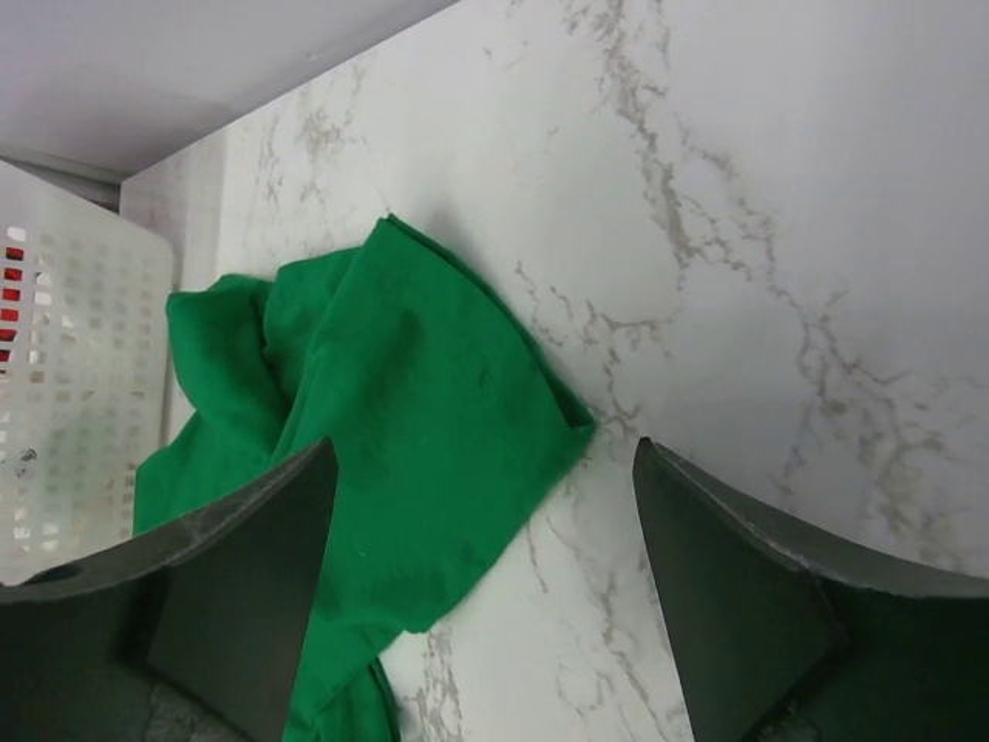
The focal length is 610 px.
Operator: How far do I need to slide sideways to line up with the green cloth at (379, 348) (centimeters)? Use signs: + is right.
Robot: -3.5
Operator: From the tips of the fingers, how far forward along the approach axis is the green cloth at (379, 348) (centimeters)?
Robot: 5.5
